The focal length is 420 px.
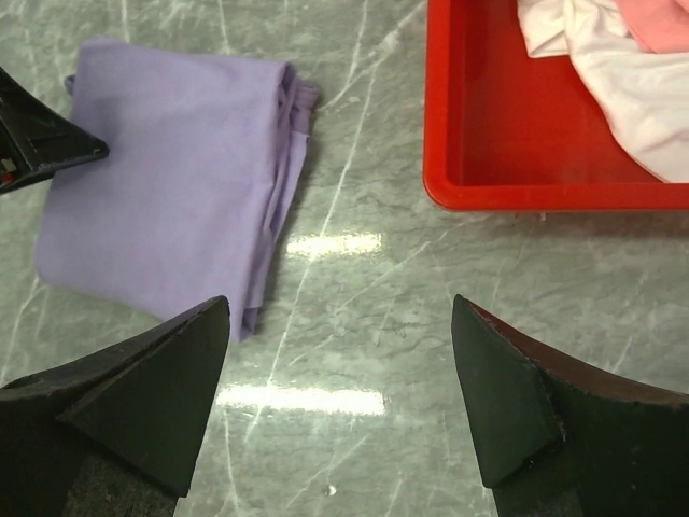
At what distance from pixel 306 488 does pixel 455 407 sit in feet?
0.45

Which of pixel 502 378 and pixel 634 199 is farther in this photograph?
pixel 634 199

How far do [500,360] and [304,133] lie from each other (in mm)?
289

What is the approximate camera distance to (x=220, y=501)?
35.6 cm

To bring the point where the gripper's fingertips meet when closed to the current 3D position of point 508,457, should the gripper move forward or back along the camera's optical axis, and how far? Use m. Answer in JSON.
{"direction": "back", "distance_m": 0.056}

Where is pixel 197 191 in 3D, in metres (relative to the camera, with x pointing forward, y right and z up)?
(0.356, -0.131, 0.055)

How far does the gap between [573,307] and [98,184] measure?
16.17 inches

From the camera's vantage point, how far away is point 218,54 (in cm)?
38.9

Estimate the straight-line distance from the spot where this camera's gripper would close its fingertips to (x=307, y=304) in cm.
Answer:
20.1

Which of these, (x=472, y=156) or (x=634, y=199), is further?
(x=472, y=156)

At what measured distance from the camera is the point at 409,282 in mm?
326

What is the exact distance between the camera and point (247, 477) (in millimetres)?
351

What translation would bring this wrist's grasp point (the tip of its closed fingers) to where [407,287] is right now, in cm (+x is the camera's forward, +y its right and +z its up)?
(17.7, 4.7, -0.5)

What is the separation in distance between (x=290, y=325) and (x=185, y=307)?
0.09m

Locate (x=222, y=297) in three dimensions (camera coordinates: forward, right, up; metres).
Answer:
(0.146, -0.045, -0.014)

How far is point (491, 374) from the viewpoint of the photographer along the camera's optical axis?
0.10m

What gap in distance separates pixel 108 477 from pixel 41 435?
2.2 cm

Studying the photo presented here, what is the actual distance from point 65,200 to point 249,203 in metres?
0.19

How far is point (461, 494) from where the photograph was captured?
30.4 cm

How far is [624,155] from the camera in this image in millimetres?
288

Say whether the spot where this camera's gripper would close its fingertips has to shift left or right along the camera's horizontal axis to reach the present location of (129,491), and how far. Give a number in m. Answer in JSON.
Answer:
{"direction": "left", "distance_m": 0.040}

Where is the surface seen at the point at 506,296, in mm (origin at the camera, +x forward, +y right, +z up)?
(306, 111, -29)

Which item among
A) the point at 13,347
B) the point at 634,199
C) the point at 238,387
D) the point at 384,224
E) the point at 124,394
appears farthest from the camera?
the point at 13,347

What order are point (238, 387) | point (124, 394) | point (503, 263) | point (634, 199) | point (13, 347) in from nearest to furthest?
point (124, 394)
point (634, 199)
point (503, 263)
point (238, 387)
point (13, 347)

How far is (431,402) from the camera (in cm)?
31.4

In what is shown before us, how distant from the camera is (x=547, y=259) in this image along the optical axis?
30.0cm
